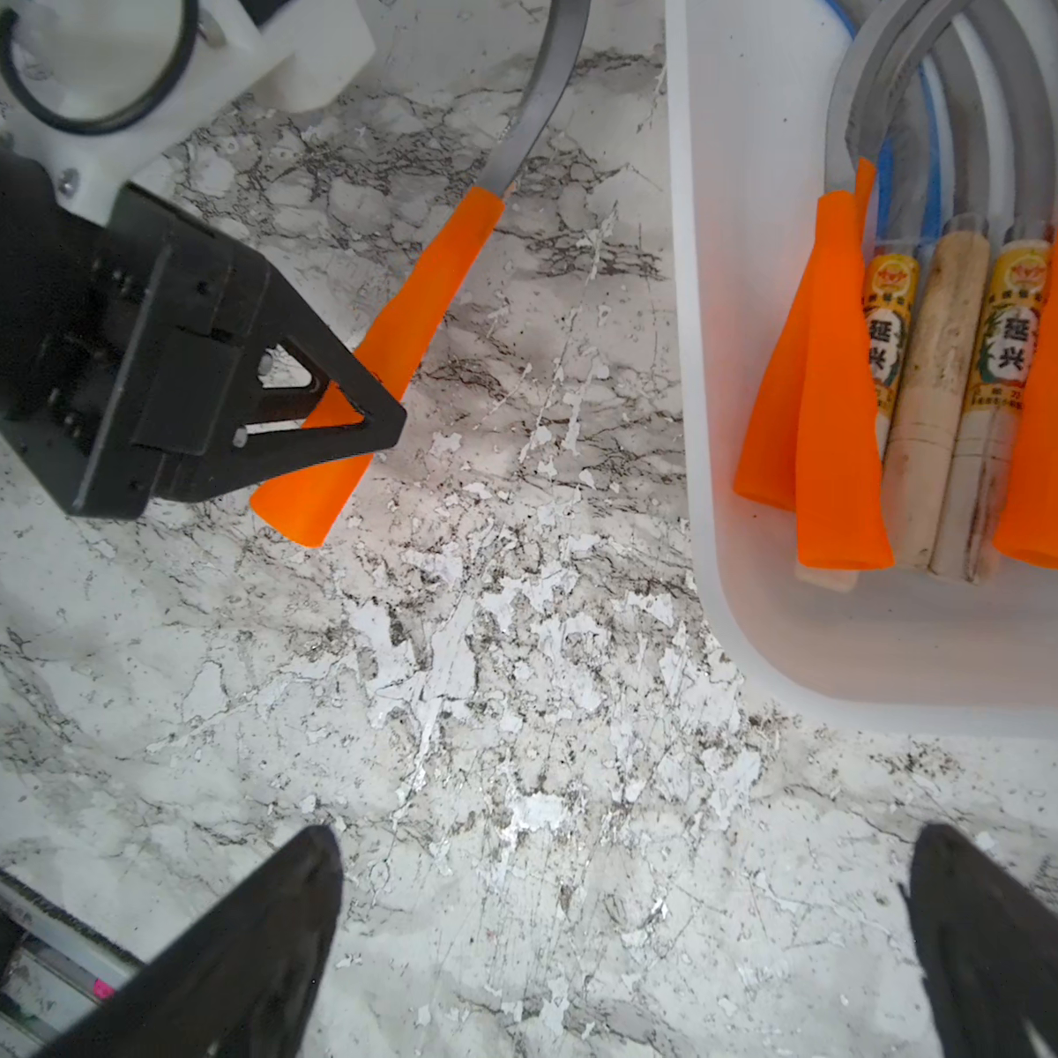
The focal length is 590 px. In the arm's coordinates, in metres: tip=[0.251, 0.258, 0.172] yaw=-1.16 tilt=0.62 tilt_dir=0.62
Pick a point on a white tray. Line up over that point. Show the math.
White tray: at (704, 512)
Spot straight below the gripper: (668, 709)
Offset right in the image ≈ 0.016 m
Offset up in the image ≈ 0.068 m
Image right, in the arm's axes = (cos(yaw), sin(yaw)) = (cos(-1.16), sin(-1.16)) = (0.399, -0.917)
Image up, in the arm's axes = (-sin(yaw), cos(yaw)) = (0.917, 0.399)
Move = offset right × image right + offset up × image up = 0.016 × (0.399, -0.917) + 0.068 × (0.917, 0.399) = (0.069, 0.012) m
Target = tip + move = (0.251, 0.258) + (0.069, 0.012) = (0.320, 0.270) m
Distance to move = √(0.069² + 0.012²) = 0.070 m
Lined up already (within 0.02 m)? 0.070 ≥ 0.02, so no
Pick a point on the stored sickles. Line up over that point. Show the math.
Stored sickles: at (1043, 367)
Spot straight below the gripper: (668, 709)
Offset right in the image ≈ 0.140 m
Offset up in the image ≈ 0.123 m
Image right, in the arm's axes = (cos(yaw), sin(yaw)) = (cos(-1.16), sin(-1.16)) = (0.399, -0.917)
Image up, in the arm's axes = (-sin(yaw), cos(yaw)) = (0.917, 0.399)
Move = offset right × image right + offset up × image up = 0.140 × (0.399, -0.917) + 0.123 × (0.917, 0.399) = (0.169, -0.079) m
Target = tip + move = (0.251, 0.258) + (0.169, -0.079) = (0.420, 0.179) m
Distance to move = √(0.169² + (-0.079)²) = 0.187 m
Lined up already (within 0.02 m)? 0.187 ≥ 0.02, so no
